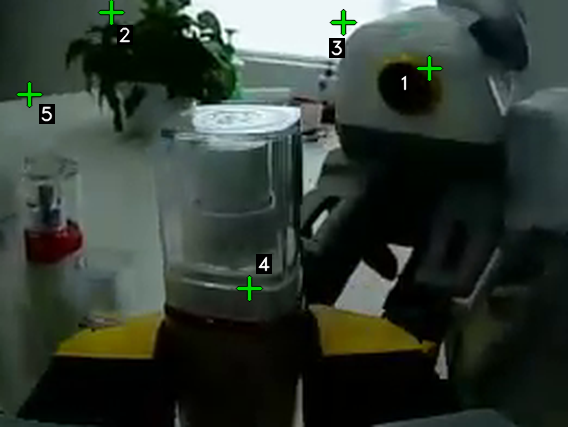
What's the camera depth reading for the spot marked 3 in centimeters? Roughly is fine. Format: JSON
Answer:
{"value_cm": 231}
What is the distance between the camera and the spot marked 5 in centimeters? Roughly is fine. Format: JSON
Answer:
{"value_cm": 269}
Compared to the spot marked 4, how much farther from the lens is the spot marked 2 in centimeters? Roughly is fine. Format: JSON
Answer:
{"value_cm": 234}
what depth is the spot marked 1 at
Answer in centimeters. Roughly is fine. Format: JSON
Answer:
{"value_cm": 16}
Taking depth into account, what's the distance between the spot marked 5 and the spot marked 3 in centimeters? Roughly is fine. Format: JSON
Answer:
{"value_cm": 209}
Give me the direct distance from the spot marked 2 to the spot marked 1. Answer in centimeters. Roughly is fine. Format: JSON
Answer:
{"value_cm": 276}
